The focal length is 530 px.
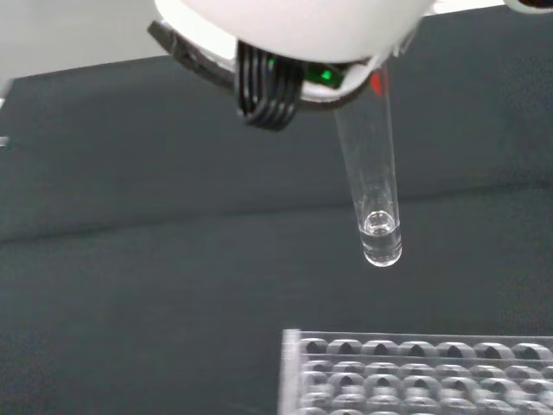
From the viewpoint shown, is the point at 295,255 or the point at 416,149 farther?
the point at 416,149

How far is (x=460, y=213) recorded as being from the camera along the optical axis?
519mm

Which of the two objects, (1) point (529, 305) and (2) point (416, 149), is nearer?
(1) point (529, 305)

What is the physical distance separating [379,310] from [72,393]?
27.7 cm

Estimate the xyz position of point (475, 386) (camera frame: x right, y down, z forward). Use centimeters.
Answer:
(15.0, 13.6, 40.6)

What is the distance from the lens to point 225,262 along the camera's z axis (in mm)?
527

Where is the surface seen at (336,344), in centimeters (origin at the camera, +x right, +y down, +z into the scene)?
(4.9, 11.5, 44.7)

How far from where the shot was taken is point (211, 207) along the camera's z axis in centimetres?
58.0

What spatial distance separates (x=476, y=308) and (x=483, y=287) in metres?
0.022

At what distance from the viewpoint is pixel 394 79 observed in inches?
26.66

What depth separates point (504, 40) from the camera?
2.272ft

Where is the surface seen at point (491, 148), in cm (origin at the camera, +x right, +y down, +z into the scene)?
(22.7, -6.4, 56.9)

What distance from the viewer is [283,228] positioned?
544 mm

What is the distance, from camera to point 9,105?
0.785m

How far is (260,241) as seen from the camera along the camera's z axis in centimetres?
53.7

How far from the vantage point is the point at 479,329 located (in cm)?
43.6

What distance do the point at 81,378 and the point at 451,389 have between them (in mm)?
312

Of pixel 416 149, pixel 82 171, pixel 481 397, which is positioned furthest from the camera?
pixel 82 171

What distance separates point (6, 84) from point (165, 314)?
1.779 feet

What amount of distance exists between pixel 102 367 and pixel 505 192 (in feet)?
1.363

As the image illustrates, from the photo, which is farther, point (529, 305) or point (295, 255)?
point (295, 255)

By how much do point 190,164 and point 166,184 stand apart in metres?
0.039

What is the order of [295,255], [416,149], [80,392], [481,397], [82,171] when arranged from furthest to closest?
[82,171]
[416,149]
[295,255]
[80,392]
[481,397]
